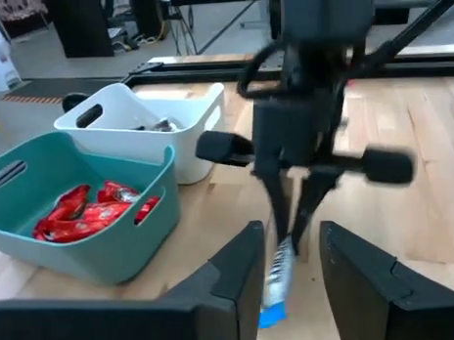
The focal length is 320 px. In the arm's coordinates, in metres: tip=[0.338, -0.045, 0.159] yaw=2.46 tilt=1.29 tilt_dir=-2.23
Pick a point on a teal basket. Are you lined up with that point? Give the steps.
Teal basket: pixel (8, 193)
Spot straight below the gripper: below the image
Offset right in the image ≈ -0.304 m
Offset up in the image ≈ 0.192 m
Image right, in the arm's axes = (cos(yaw), sin(yaw)) = (cos(2.46), sin(2.46)) = (-0.777, 0.630)
Image up, in the arm's axes = (-sin(yaw), cos(yaw)) = (-0.630, -0.777)
Move = offset right × image right + offset up × image up = -0.304 × (-0.777, 0.630) + 0.192 × (-0.630, -0.777) = (0.115, -0.341) m
New position = tip + move = (0.338, -0.045) + (0.115, -0.341) = (0.453, -0.386) m
Distance to move = √(0.115² + (-0.341)²) = 0.360 m
Lined up (within 0.02 m)? 0.360 ≥ 0.02, so no
